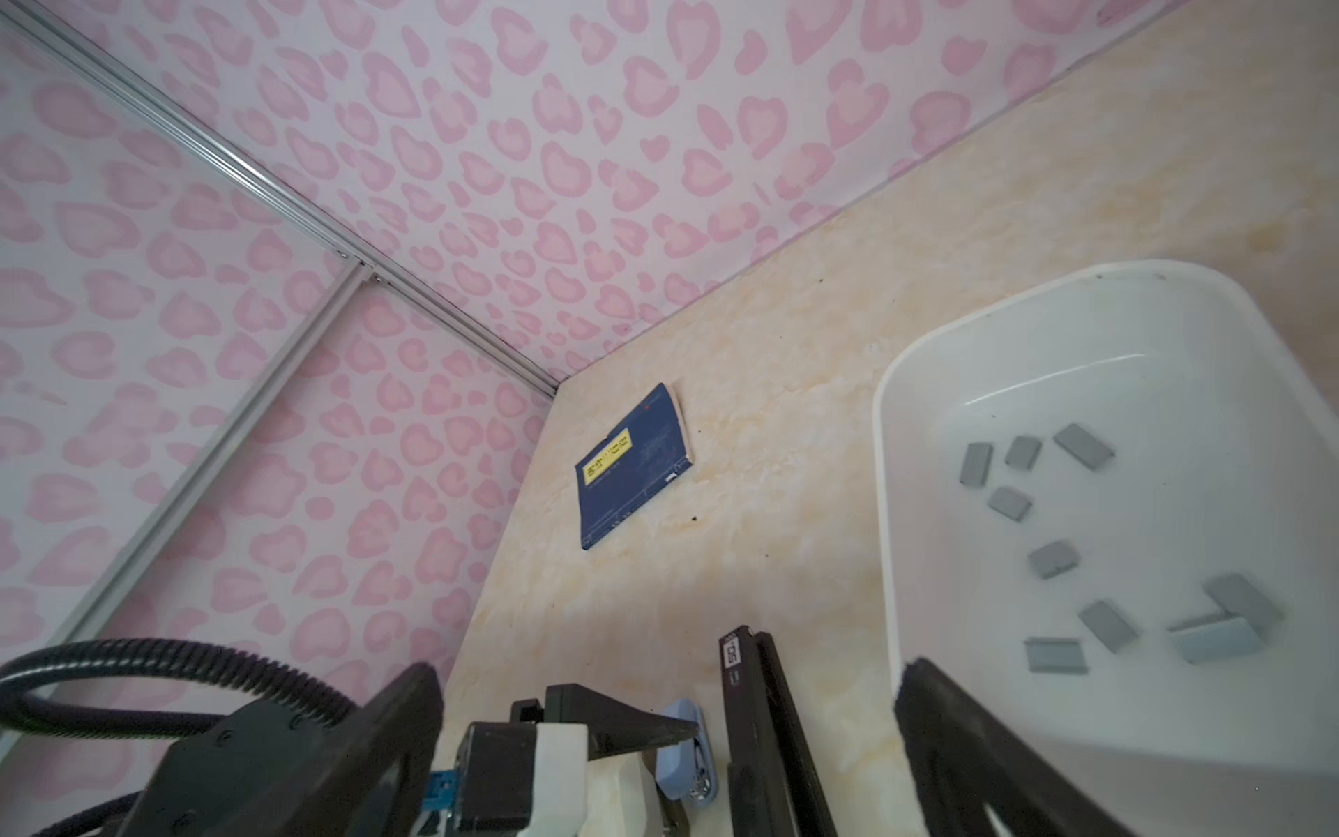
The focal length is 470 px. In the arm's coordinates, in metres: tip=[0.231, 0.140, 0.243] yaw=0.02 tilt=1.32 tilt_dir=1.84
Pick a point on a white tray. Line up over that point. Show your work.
White tray: pixel (1141, 350)
Spot straight below the gripper: (1012, 799)
Error right in the image: about 0.152 m
Error up in the image: about 0.177 m
Image right, in the arm's axes = (cos(yaw), sin(yaw)) = (cos(0.02), sin(0.02)) = (1.000, 0.020)
Image up, in the arm's axes = (-sin(yaw), cos(yaw)) = (-0.020, 1.000)
Move = error right * image right + error up * image up = 0.152 * (1.000, 0.020) + 0.177 * (-0.020, 1.000) = (0.148, 0.180) m
New position = tip + move = (0.231, 0.140) + (0.148, 0.180) = (0.379, 0.320) m
Distance to move = sqrt(0.148^2 + 0.180^2) = 0.233 m
Already lined up (within 0.02 m)? 0.233 >= 0.02, so no
